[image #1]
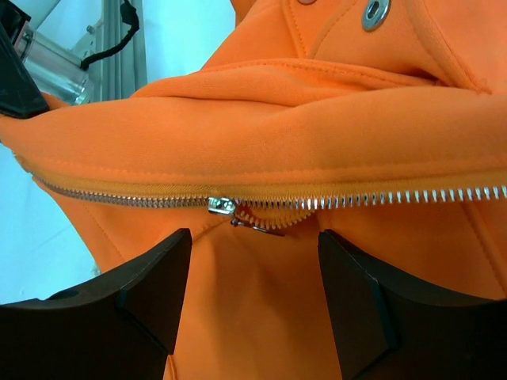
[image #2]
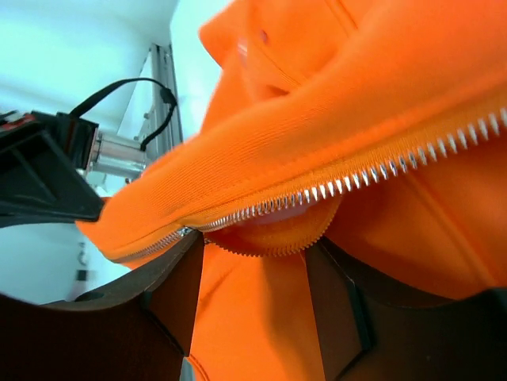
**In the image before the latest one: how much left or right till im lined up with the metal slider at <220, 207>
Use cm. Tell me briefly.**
1.3 cm left or so.

